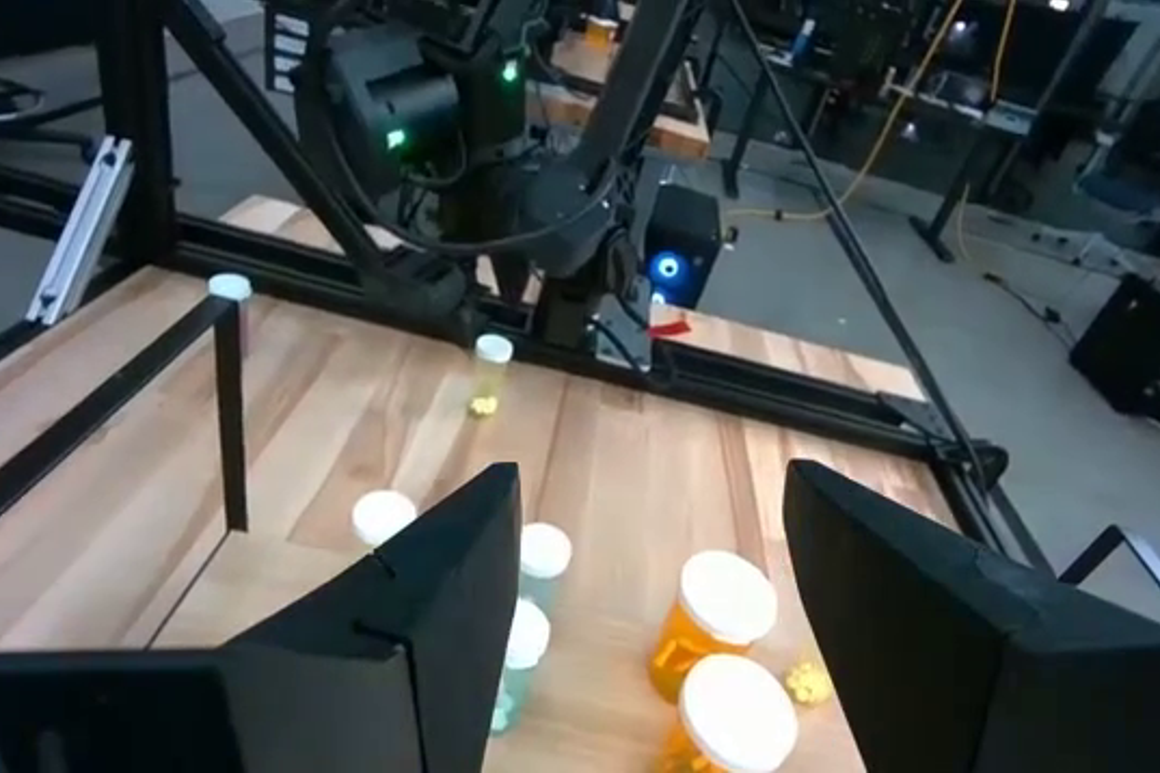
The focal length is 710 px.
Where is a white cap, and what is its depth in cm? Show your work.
Position in the image: (729, 601)
Opposite edges: (689, 558), (764, 633)
Size in pixels = √((764 − 689)² + (633 − 558)²) = 106 px
Actual size ≈ 4.5 cm
Depth = focal length × actual size ÷ size in pixels = 710 × 4.5 ÷ 106 = 30.1 cm
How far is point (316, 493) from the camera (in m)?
0.442
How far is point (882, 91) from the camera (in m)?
3.498
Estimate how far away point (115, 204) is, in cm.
53.8
